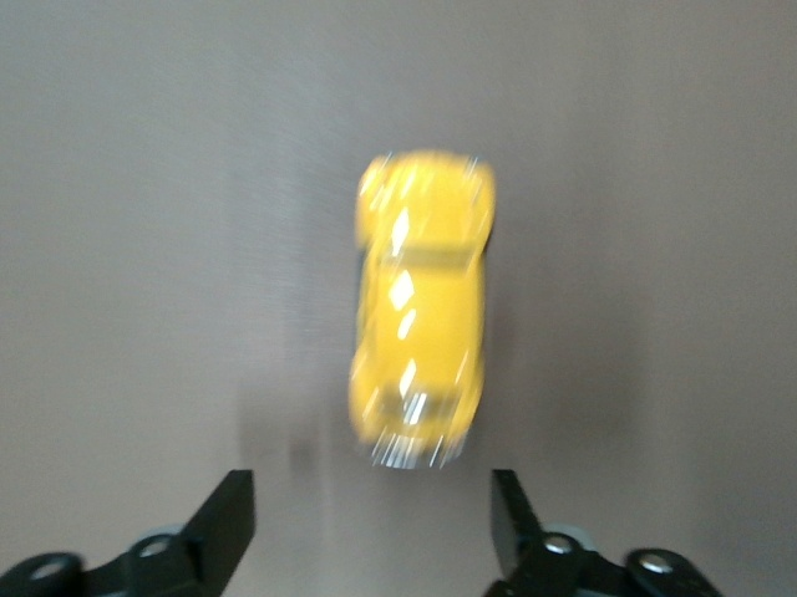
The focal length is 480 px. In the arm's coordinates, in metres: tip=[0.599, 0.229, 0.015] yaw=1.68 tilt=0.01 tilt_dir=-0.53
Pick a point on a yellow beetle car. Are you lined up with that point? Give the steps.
Yellow beetle car: at (425, 202)
Where the gripper would land: (375, 464)
Gap right in the picture ≈ 0.019 m
Gap up in the picture ≈ 0.091 m
Picture right, in the arm's axes = (cos(yaw), sin(yaw)) = (cos(1.68), sin(1.68)) = (-0.109, 0.994)
Picture up, in the arm's axes = (-sin(yaw), cos(yaw)) = (-0.994, -0.109)
Move = gap right × picture right + gap up × picture up = 0.019 × (-0.109, 0.994) + 0.091 × (-0.994, -0.109) = (-0.093, 0.009) m
Target = tip + move = (0.599, 0.229) + (-0.093, 0.009) = (0.506, 0.238) m
Length of the move = √((-0.093)² + 0.009²) = 0.093 m
Lined up (within 0.02 m)? 0.093 ≥ 0.02, so no
